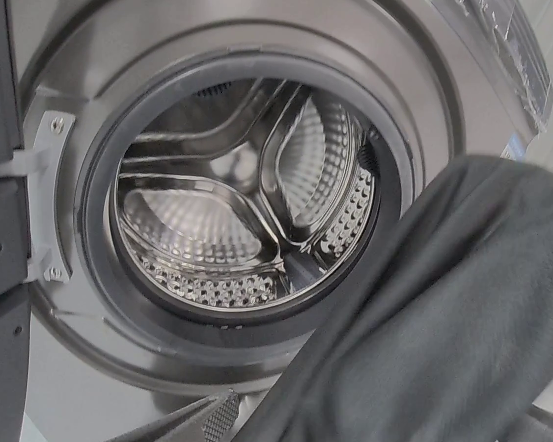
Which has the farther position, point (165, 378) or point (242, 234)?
point (242, 234)

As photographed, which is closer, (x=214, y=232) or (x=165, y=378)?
(x=165, y=378)

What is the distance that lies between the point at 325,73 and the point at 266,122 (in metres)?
0.324

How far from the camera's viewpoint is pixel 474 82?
207 mm

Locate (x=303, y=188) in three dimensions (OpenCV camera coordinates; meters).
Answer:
(0.058, -0.072, 0.569)

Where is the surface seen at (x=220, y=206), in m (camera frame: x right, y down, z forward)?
(-0.114, -0.031, 0.537)

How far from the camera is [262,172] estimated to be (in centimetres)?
52.0

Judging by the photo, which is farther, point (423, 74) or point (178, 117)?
point (178, 117)

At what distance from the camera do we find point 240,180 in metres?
0.518

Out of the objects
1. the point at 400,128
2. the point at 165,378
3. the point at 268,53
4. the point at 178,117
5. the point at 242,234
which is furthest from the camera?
the point at 242,234

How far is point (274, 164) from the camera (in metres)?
0.521

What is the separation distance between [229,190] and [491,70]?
1.524ft

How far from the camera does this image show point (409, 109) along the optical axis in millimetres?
222

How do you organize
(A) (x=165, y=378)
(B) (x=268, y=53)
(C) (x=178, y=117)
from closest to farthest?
1. (B) (x=268, y=53)
2. (A) (x=165, y=378)
3. (C) (x=178, y=117)

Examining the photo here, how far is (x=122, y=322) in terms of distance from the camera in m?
0.240

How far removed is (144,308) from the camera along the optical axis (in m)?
0.250

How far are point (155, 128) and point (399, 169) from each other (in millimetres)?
410

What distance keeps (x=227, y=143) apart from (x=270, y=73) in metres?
0.328

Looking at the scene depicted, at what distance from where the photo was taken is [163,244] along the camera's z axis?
0.521 metres

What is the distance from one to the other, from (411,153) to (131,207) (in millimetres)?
486

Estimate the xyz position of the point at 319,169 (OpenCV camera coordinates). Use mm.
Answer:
(91, -113, 560)

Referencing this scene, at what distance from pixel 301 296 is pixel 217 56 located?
1.059 feet

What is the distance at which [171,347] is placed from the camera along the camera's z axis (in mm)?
266
